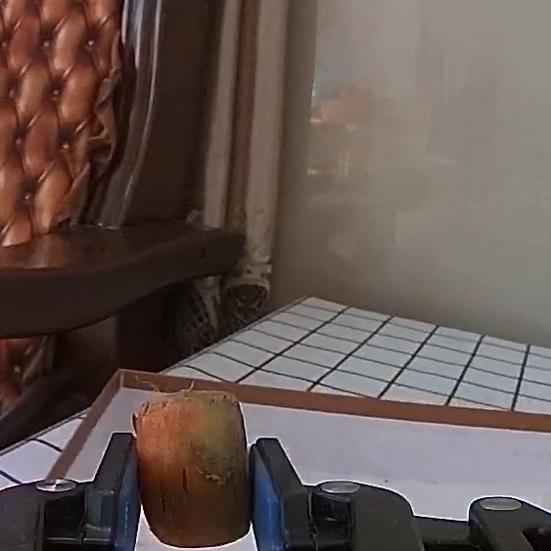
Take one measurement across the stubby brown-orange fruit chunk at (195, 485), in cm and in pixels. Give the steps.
Real span ≈ 3.0 cm
Edge pixels: (186, 389), (202, 548)
Span in pixels = √((202 - 186)² + (548 - 389)²) = 160 px
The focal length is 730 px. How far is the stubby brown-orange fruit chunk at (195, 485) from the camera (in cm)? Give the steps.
Depth = focal length · real span / span in pixels = 730 · 3.0 / 160 = 13.7 cm
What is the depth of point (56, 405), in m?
0.633
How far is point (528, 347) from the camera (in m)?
0.633
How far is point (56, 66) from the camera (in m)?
0.677
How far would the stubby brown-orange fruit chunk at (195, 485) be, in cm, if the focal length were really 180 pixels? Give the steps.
Depth = focal length · real span / span in pixels = 180 · 3.0 / 160 = 3.4 cm
